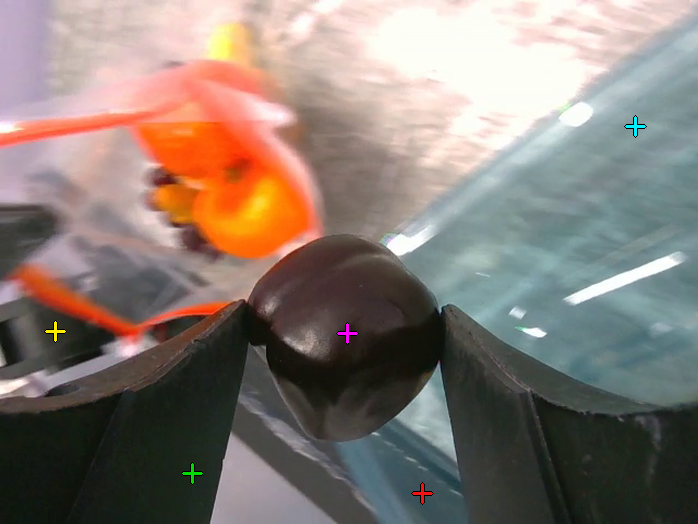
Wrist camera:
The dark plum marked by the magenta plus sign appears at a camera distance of 0.12m.
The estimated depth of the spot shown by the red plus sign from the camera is 0.35m.
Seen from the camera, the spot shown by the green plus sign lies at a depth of 0.10m.
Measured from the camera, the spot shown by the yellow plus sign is 0.38m away.
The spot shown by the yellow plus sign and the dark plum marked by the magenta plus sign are 0.38m apart.
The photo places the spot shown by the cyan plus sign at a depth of 0.23m.
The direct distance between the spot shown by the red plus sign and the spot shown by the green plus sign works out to 0.31m.
